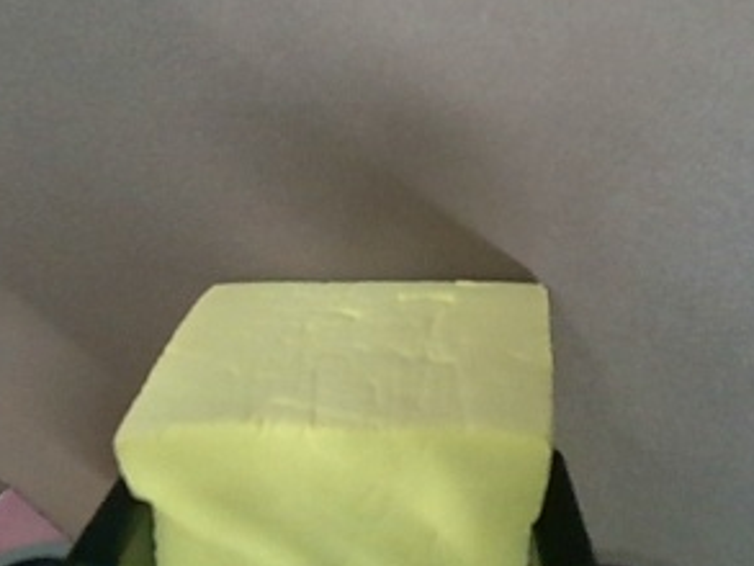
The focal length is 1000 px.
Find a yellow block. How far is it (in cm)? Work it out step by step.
Location: (333, 443)
Endpoints: (155, 520), (531, 520)
Size in pixels = 531 - 155 = 376 px
Actual size ≈ 5.2 cm
Distance from the camera = focal length * actual size / size in pixels = 1000 * 5.2 / 376 = 13.8 cm
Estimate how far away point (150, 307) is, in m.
0.193
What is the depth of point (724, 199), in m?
0.181
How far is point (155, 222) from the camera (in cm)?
18.9
